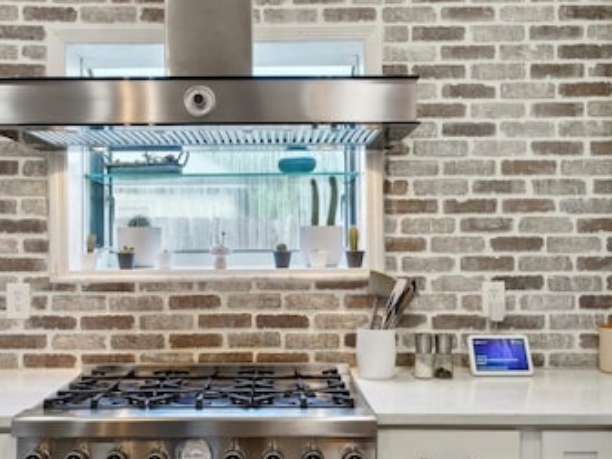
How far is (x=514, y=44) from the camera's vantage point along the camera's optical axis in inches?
106

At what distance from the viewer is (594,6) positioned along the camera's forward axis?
270cm

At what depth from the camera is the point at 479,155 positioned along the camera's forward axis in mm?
2696

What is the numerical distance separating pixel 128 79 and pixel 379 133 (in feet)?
2.63

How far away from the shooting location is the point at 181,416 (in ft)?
6.39

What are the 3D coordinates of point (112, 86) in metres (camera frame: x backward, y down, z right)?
(-2.02, -0.41, -0.56)

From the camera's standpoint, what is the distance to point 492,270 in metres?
2.69

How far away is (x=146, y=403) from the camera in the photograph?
205 cm

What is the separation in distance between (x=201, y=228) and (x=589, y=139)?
1517 mm

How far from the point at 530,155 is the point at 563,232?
314 millimetres

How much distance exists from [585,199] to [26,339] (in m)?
2.18

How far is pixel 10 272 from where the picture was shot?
263 centimetres

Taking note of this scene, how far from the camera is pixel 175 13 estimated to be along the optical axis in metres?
2.26

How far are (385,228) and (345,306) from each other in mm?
333

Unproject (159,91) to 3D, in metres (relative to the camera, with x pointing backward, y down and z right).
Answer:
(-2.02, -0.40, -0.42)

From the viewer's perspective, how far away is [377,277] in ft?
8.45

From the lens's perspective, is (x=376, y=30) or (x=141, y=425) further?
(x=376, y=30)

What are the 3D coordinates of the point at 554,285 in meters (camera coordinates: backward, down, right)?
(-2.70, 0.21, 0.94)

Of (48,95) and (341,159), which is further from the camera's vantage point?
(341,159)

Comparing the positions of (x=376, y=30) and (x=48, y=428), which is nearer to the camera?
(x=48, y=428)

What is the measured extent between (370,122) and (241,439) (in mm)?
972
